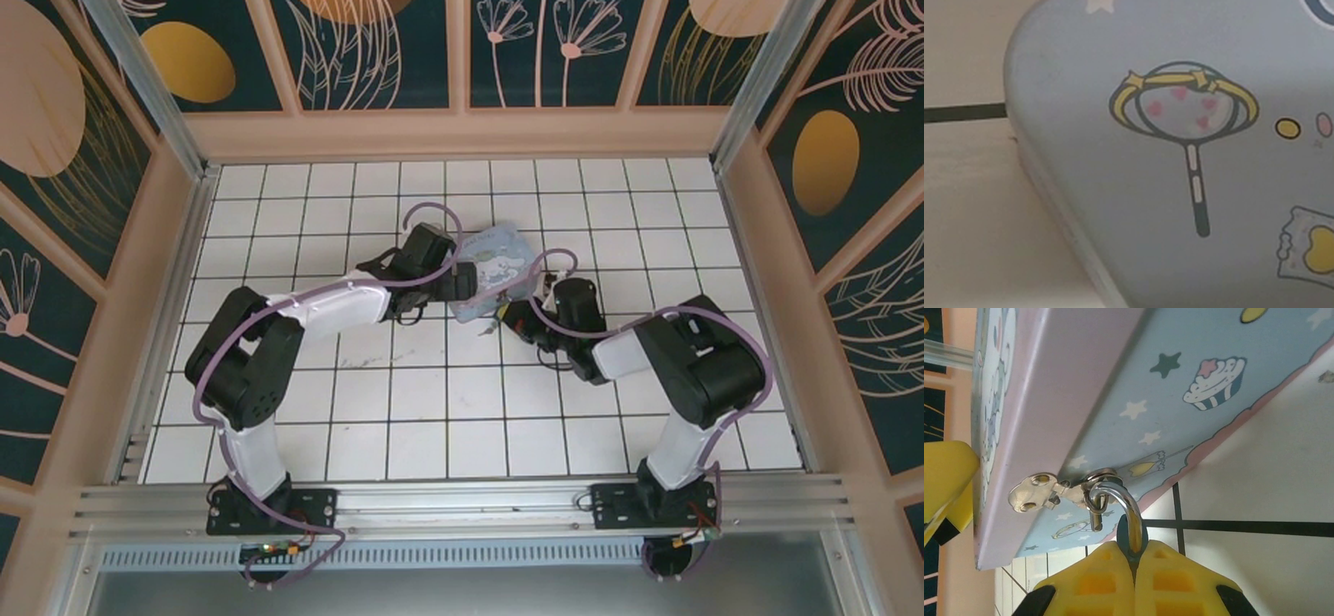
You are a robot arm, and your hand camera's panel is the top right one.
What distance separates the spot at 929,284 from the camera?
0.151 metres
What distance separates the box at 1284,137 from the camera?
0.092 metres
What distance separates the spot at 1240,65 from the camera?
0.091 metres
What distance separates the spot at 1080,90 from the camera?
0.086 metres
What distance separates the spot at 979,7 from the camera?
0.163 metres
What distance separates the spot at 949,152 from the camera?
0.156 metres
